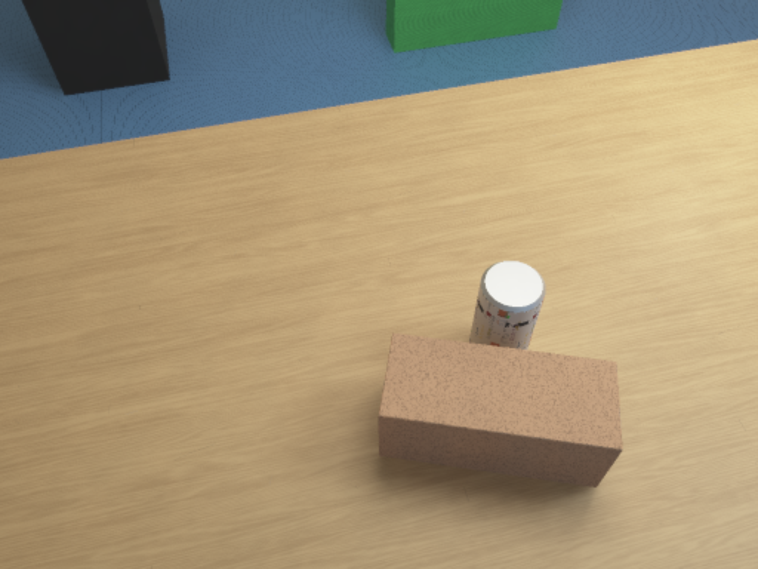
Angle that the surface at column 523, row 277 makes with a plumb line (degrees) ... 90
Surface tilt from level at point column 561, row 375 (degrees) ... 0
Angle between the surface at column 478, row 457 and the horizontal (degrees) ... 90
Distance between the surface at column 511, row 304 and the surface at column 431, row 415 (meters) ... 0.14
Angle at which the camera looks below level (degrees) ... 53
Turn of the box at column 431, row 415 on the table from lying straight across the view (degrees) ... 9
